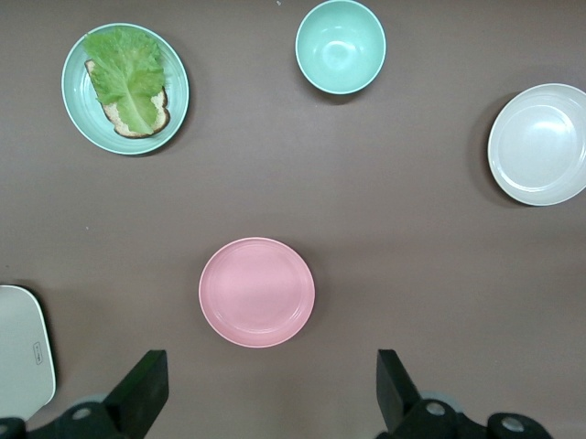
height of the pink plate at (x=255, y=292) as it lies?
About 0.8in
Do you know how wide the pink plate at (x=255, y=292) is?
About 7.7in
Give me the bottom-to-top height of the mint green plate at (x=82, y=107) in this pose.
About 0.7in
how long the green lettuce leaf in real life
About 6.2in
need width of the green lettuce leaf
About 4.3in
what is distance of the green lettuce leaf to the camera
About 21.3in
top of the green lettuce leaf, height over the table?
About 1.4in
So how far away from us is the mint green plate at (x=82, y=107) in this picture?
About 22.3in
